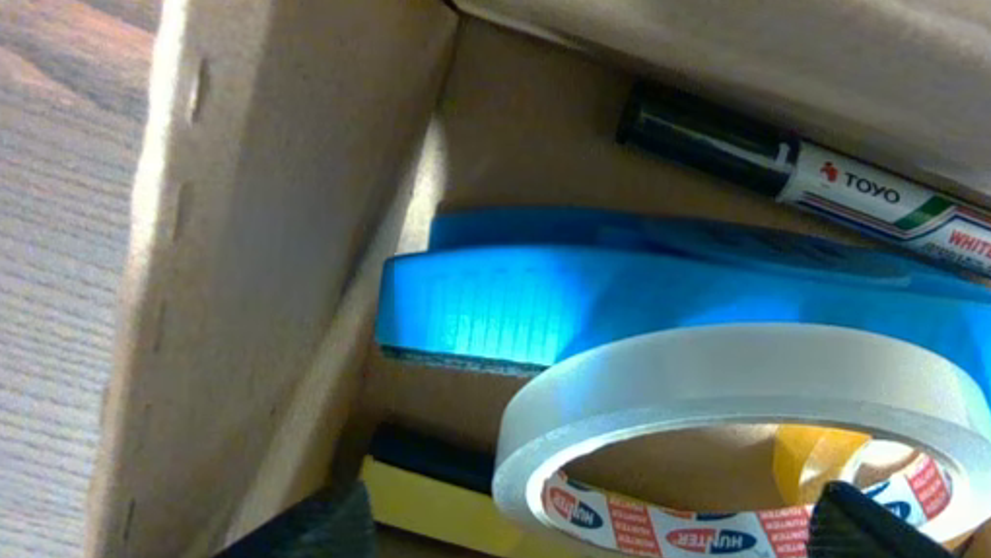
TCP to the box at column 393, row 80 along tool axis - 34 millimetres
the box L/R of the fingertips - left
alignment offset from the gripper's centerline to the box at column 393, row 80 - 30 millimetres to the left, 58 millimetres up
